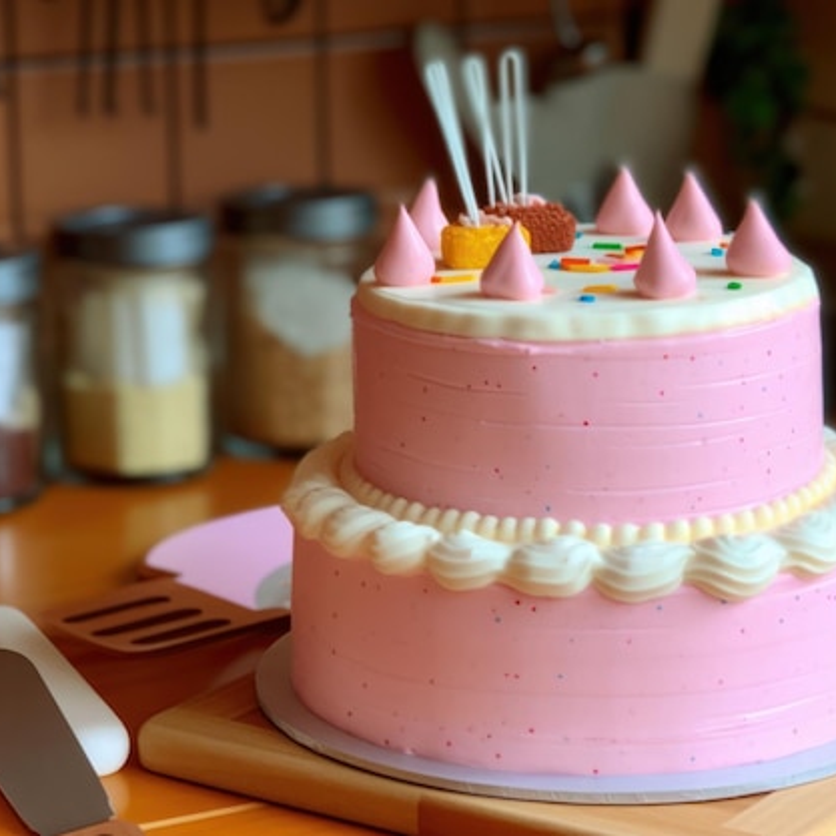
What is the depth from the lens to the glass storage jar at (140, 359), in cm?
136.0
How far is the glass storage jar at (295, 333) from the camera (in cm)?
140.1
